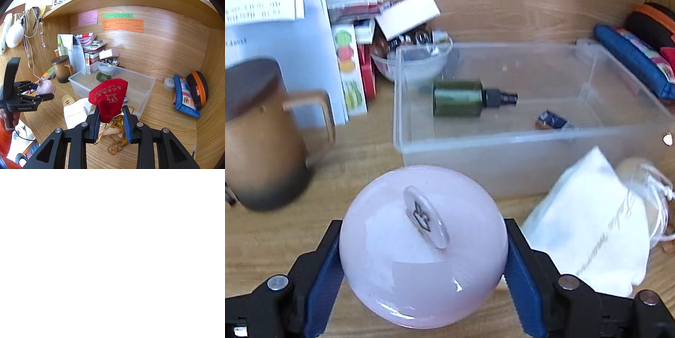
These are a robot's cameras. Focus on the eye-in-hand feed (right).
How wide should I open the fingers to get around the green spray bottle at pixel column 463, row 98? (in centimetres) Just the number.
3.9

